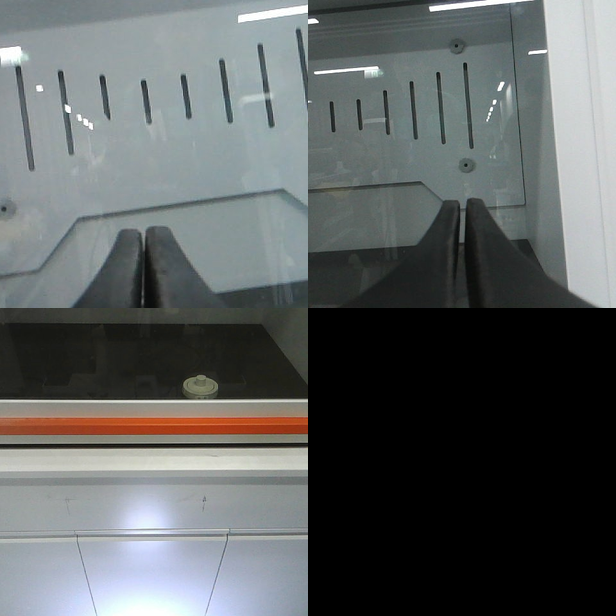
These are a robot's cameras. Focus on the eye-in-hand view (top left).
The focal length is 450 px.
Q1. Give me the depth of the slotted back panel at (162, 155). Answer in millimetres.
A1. 1097 millimetres

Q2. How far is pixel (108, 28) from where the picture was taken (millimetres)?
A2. 1098 millimetres

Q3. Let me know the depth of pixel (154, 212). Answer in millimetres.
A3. 1115 millimetres

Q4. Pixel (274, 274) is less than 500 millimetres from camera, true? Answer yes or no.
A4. no

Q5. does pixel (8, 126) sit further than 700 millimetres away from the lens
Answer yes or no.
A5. yes

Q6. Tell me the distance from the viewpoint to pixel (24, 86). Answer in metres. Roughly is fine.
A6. 1.08 metres

